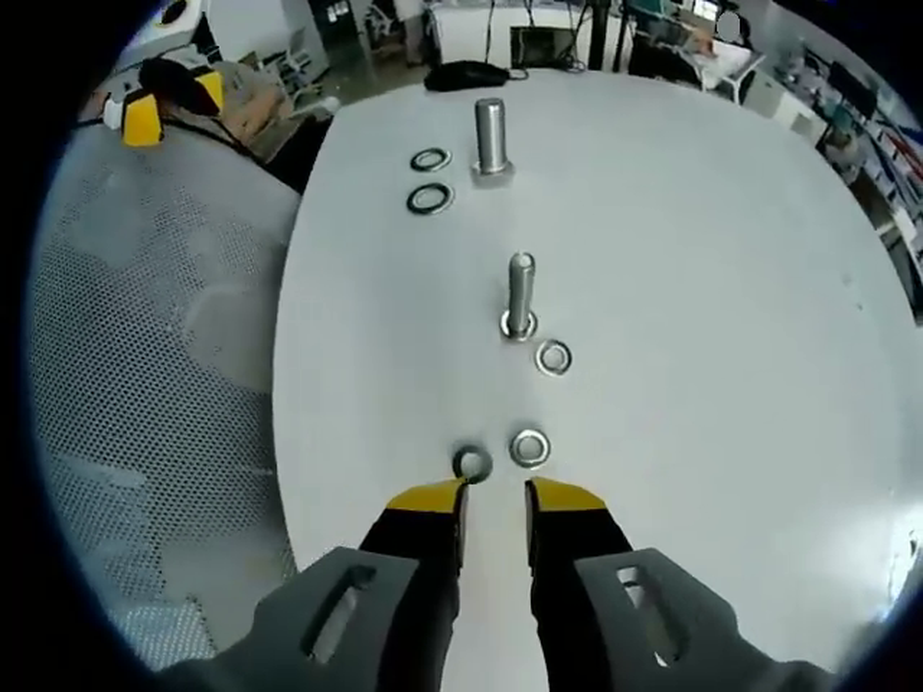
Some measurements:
Question: The small silver washer located at (527,436) — how wide is it in reality? Reply in plain English.
Answer: To fit around the small silver washer located at (527,436), the fingers should spread 0.019 m.

Question: From where this photo was taken, how far away is the small silver washer located at (527,436)? Reply in plain English.
Answer: From the viewpoint of this photo, the small silver washer located at (527,436) is 0.141 m away.

